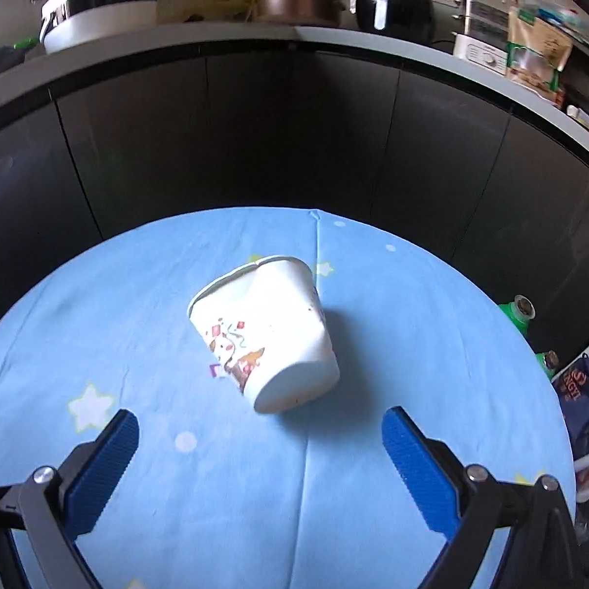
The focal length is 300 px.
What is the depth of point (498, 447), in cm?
14.8
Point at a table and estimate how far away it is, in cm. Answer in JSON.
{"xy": [359, 513], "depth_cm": 13.7}
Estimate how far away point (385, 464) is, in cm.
15.3
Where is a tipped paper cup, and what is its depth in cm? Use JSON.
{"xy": [268, 335], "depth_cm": 15.6}
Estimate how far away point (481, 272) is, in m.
0.73
